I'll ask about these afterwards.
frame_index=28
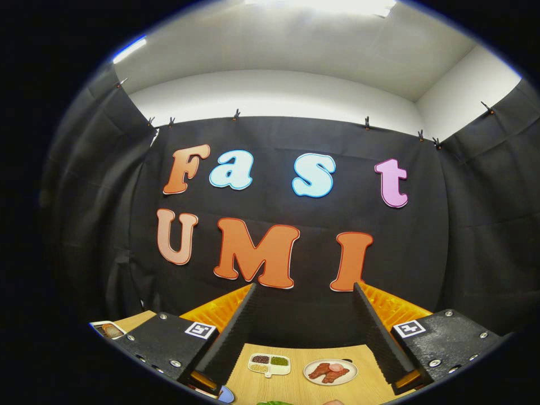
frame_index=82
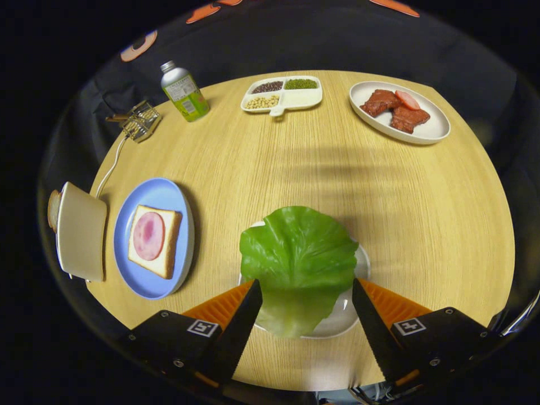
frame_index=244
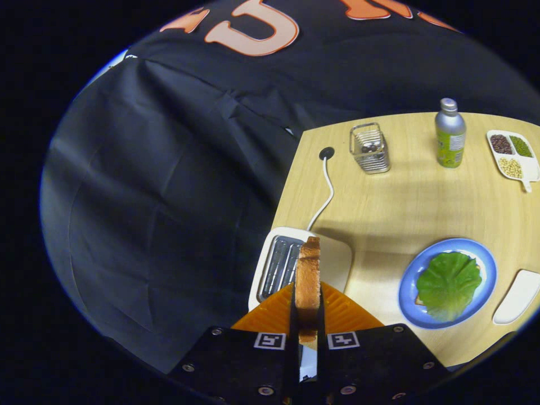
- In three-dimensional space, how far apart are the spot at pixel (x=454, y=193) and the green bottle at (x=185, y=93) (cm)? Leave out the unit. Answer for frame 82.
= 50.9
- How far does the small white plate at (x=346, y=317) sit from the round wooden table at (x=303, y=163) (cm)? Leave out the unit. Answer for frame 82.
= 22.5
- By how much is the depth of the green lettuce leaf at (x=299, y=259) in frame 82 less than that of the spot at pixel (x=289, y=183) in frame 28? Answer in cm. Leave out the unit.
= 68.2
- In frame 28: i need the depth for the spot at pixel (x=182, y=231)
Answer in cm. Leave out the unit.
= 86.6
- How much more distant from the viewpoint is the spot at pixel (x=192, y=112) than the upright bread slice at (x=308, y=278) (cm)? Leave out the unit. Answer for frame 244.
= 64.7
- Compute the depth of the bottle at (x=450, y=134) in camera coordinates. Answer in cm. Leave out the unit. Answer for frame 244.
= 17.4
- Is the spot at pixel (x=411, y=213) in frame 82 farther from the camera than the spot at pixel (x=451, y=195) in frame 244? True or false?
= false
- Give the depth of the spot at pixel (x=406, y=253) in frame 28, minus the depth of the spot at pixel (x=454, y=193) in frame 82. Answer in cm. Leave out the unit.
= 47.8
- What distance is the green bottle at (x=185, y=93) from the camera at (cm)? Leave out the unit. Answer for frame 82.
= 27.6
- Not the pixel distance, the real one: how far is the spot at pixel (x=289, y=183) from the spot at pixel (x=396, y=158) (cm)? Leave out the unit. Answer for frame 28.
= 62.7
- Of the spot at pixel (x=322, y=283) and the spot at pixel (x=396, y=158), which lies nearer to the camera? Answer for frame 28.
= spot at pixel (x=322, y=283)
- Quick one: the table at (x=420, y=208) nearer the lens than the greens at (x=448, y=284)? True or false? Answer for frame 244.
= false
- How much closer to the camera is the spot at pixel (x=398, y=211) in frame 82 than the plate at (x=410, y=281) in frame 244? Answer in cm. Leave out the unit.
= 5.6
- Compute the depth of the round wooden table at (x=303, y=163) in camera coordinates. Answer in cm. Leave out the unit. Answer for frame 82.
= 24.1
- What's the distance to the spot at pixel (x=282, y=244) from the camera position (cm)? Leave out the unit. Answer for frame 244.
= 32.4
